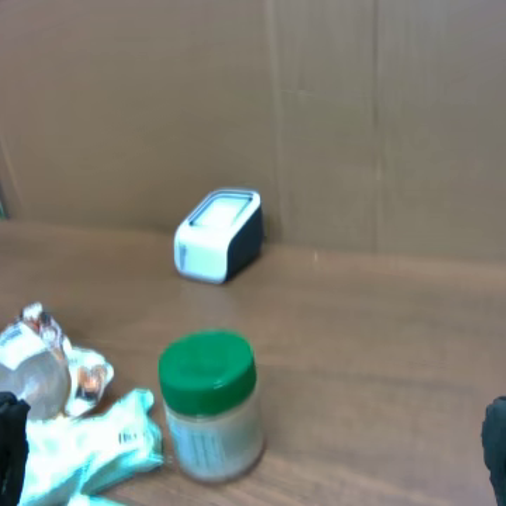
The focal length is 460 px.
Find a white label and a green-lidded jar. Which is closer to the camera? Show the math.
White label: at (18, 345), depth ≈ 41.0 cm
Green-lidded jar: at (205, 367), depth ≈ 30.1 cm
Depths: 30.1 < 41.0
Answer: green-lidded jar
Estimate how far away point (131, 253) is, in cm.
73.3
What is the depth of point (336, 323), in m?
0.486
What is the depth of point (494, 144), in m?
0.535
